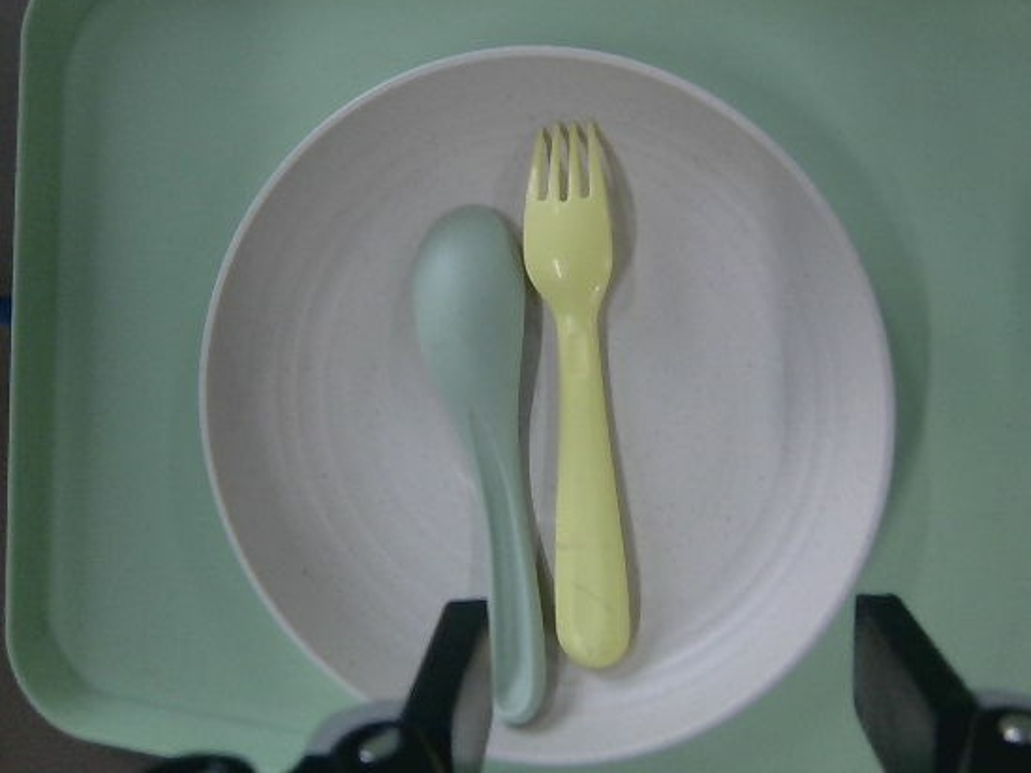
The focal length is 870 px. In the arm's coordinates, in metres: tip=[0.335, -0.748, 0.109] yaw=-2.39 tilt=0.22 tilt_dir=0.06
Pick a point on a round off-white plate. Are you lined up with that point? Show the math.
Round off-white plate: pixel (744, 336)
Spot straight below the gripper: (705, 530)
Offset right in the image ≈ 0.013 m
Offset up in the image ≈ 0.056 m
Image right, in the arm's axes = (cos(yaw), sin(yaw)) = (cos(-2.39), sin(-2.39)) = (-0.731, -0.683)
Image up, in the arm's axes = (-sin(yaw), cos(yaw)) = (0.683, -0.731)
Move = offset right × image right + offset up × image up = 0.013 × (-0.731, -0.683) + 0.056 × (0.683, -0.731) = (0.029, -0.050) m
New position = tip + move = (0.335, -0.748) + (0.029, -0.050) = (0.364, -0.798) m
Distance to move = √(0.029² + (-0.050)²) = 0.058 m
Lined up (within 0.02 m)? 0.058 ≥ 0.02, so no
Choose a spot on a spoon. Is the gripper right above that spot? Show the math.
Spoon: pixel (470, 280)
Spot straight below the gripper: (705, 530)
Offset right in the image ≈ -0.066 m
Offset up in the image ≈ 0.075 m
Image right, in the arm's axes = (cos(yaw), sin(yaw)) = (cos(-2.39), sin(-2.39)) = (-0.731, -0.683)
Image up, in the arm's axes = (-sin(yaw), cos(yaw)) = (0.683, -0.731)
Move = offset right × image right + offset up × image up = -0.066 × (-0.731, -0.683) + 0.075 × (0.683, -0.731) = (0.099, -0.010) m
New position = tip + move = (0.335, -0.748) + (0.099, -0.010) = (0.434, -0.758) m
Distance to move = √(0.099² + (-0.010)²) = 0.100 m
Lined up (within 0.02 m)? 0.100 ≥ 0.02, so no
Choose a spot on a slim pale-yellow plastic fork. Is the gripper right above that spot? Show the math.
Slim pale-yellow plastic fork: pixel (569, 239)
Spot straight below the gripper: (705, 530)
Offset right in the image ≈ -0.035 m
Offset up in the image ≈ 0.086 m
Image right, in the arm's axes = (cos(yaw), sin(yaw)) = (cos(-2.39), sin(-2.39)) = (-0.731, -0.683)
Image up, in the arm's axes = (-sin(yaw), cos(yaw)) = (0.683, -0.731)
Move = offset right × image right + offset up × image up = -0.035 × (-0.731, -0.683) + 0.086 × (0.683, -0.731) = (0.084, -0.039) m
New position = tip + move = (0.335, -0.748) + (0.084, -0.039) = (0.419, -0.787) m
Distance to move = √(0.084² + (-0.039)²) = 0.093 m
Lined up (within 0.02 m)? 0.093 ≥ 0.02, so no
